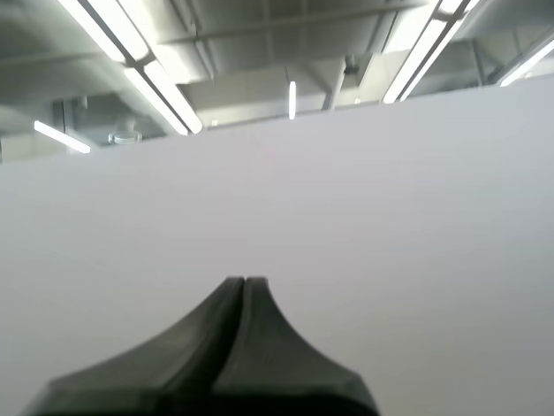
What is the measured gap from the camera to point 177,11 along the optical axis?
5.775 feet

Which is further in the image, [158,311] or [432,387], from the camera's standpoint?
[158,311]

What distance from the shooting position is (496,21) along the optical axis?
2027 mm

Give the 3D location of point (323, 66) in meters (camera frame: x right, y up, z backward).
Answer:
(0.356, 1.072, -2.594)

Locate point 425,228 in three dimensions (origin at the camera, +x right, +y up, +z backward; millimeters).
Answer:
(238, -33, -545)

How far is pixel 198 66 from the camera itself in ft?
6.991

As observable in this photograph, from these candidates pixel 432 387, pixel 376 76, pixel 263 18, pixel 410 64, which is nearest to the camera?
pixel 432 387

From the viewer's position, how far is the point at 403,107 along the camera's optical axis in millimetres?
610

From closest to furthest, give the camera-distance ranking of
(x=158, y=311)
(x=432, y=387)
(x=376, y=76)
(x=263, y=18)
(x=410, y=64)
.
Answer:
1. (x=432, y=387)
2. (x=158, y=311)
3. (x=410, y=64)
4. (x=263, y=18)
5. (x=376, y=76)

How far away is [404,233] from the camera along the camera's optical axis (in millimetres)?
547

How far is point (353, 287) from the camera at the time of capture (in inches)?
20.89

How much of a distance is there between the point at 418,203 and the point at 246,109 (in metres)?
2.588

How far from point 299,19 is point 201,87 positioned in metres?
1.091

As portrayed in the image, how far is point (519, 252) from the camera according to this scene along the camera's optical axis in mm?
517

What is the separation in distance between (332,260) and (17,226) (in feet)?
1.952

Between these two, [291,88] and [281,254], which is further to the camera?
[291,88]

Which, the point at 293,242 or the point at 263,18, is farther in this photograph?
the point at 263,18

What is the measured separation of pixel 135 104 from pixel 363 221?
259.9 cm

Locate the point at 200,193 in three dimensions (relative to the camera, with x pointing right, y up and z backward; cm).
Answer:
(-13.7, 2.6, -61.8)

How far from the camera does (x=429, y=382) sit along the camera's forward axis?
46.9 cm

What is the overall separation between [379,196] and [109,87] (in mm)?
2299

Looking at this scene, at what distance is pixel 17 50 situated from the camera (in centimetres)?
195.9

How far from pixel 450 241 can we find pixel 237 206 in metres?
0.352
